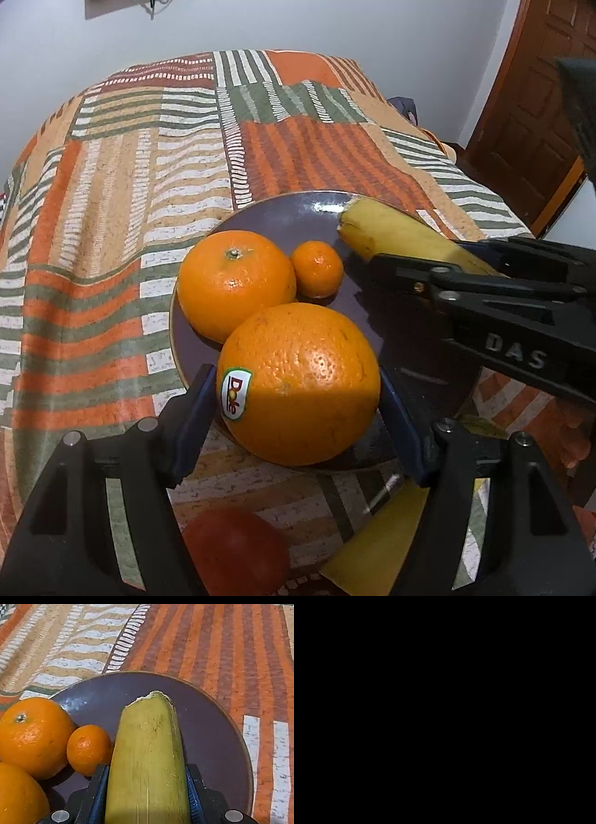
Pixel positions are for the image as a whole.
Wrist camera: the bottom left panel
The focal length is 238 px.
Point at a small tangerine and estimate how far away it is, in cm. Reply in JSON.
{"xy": [89, 750], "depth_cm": 14.4}
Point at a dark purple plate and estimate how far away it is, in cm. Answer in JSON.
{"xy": [209, 725], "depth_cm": 15.4}
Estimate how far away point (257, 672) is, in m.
0.194
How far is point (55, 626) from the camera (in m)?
0.297
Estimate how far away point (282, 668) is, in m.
0.191
